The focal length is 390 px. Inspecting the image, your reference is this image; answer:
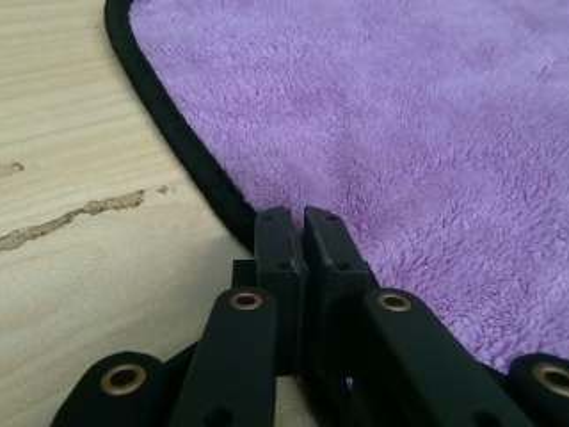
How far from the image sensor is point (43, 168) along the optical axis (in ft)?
0.378

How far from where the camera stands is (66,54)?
0.140 m

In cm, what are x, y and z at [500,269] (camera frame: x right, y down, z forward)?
(7.2, 1.9, 13.2)

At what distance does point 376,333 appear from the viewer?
6.6 centimetres

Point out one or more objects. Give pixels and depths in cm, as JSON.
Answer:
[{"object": "black hem", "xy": [191, 146], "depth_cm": 12.8}]

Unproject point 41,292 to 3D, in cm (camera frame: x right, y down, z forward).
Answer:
(-6.4, 2.1, 9.8)

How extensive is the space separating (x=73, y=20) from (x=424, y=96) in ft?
0.484

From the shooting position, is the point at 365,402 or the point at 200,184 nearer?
the point at 365,402

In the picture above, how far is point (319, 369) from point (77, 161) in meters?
0.096

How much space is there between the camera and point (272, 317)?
0.217ft

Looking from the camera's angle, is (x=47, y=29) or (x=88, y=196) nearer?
(x=88, y=196)

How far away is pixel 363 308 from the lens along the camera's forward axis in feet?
0.234

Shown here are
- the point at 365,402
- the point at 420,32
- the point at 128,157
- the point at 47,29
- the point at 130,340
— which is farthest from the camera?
the point at 420,32

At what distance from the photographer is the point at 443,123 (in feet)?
0.530

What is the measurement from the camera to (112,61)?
0.143 m

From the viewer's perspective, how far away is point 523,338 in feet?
0.398

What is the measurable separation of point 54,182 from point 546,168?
18.2 cm

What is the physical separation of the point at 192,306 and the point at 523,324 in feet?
0.334
